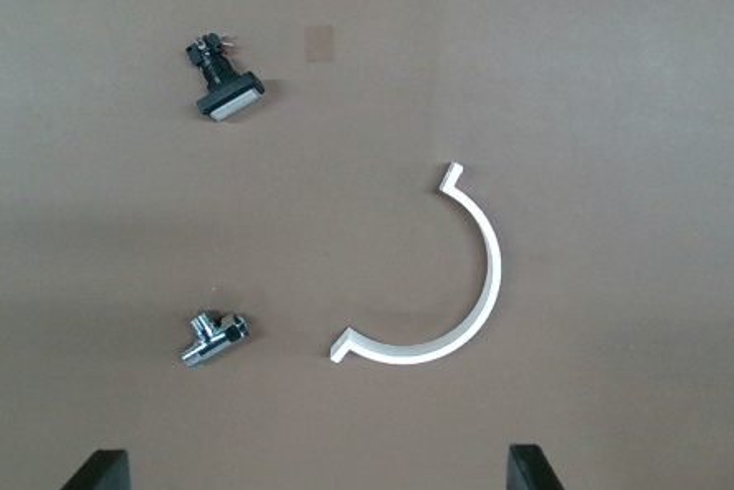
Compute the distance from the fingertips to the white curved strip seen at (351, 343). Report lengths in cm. The white curved strip seen at (351, 343) lies roughly 38.1 centimeters from the fingertips.
